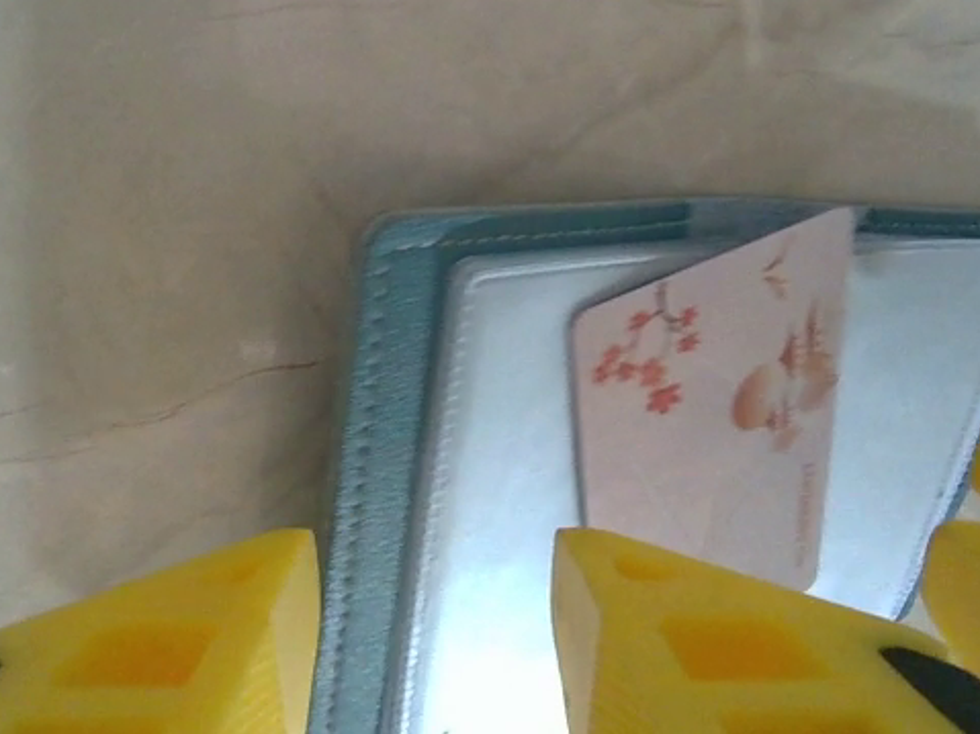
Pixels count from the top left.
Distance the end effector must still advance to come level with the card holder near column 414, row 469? ~0.7 in
